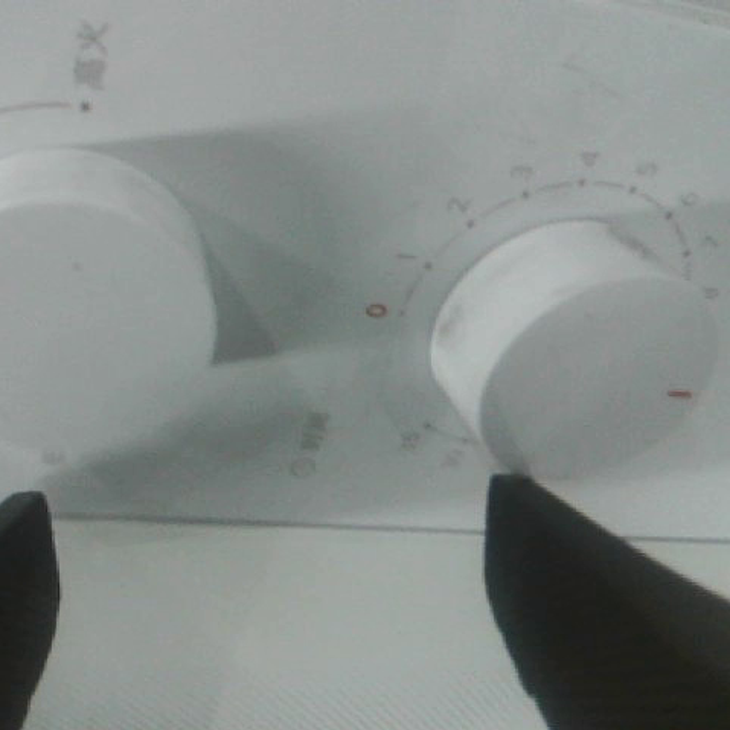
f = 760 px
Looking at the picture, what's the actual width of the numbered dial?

3.4 centimetres

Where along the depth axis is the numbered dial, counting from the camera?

10.9 centimetres

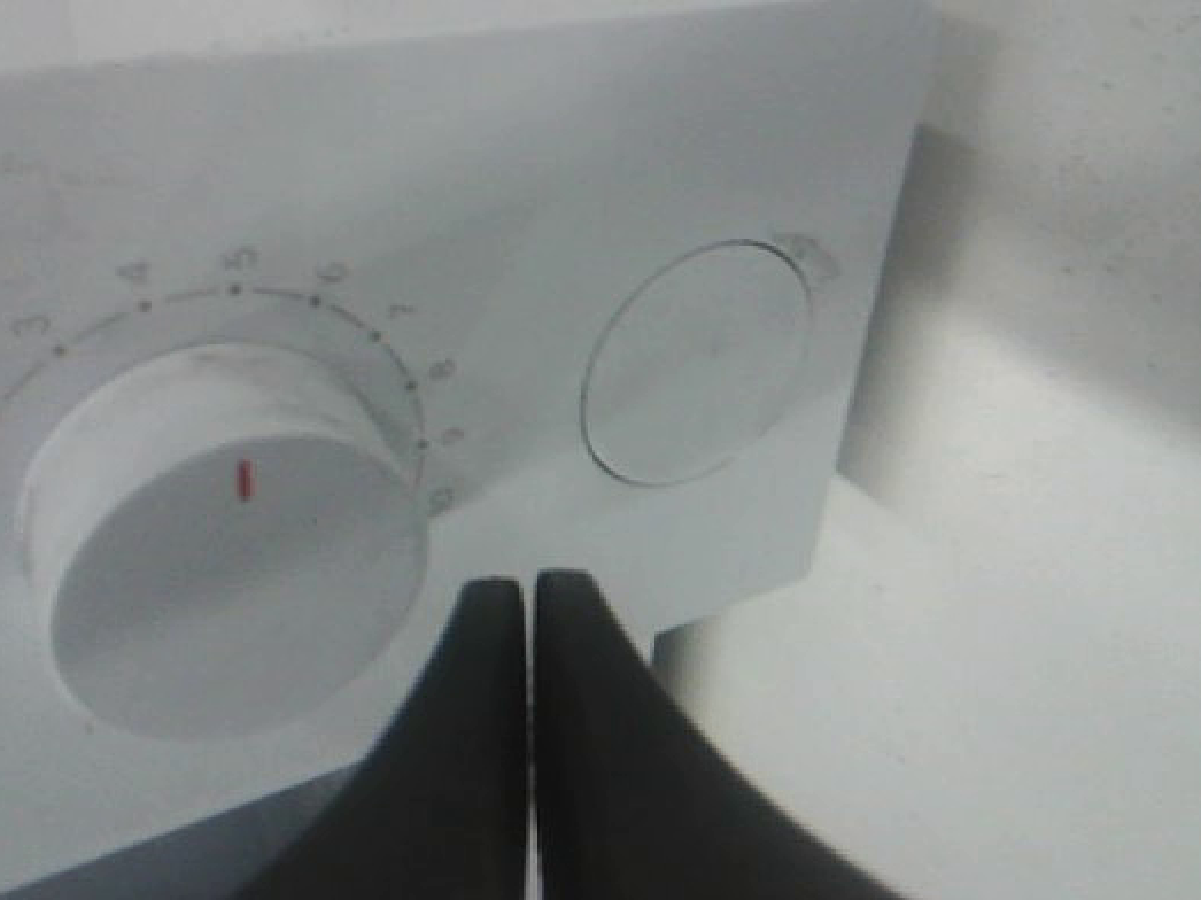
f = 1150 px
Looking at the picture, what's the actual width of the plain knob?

3.3 centimetres

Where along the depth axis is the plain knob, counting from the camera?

10.4 centimetres

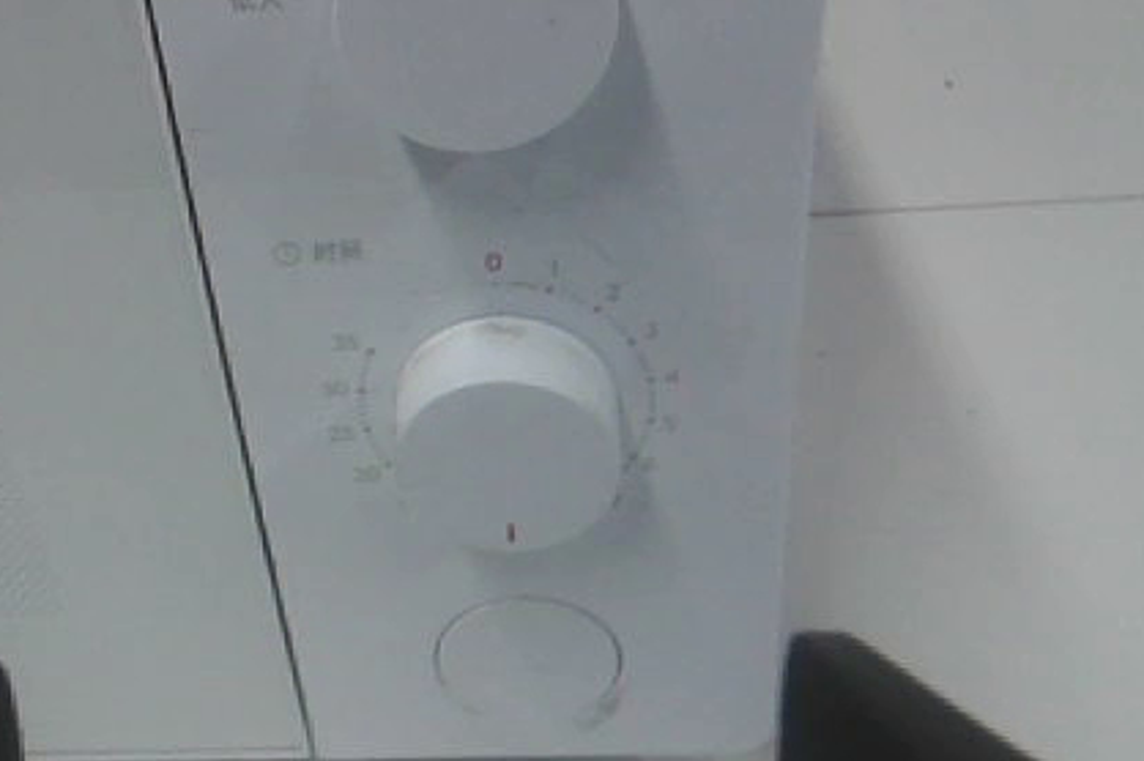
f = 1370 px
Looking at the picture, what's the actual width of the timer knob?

3.5 centimetres

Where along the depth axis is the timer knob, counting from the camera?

21.1 centimetres

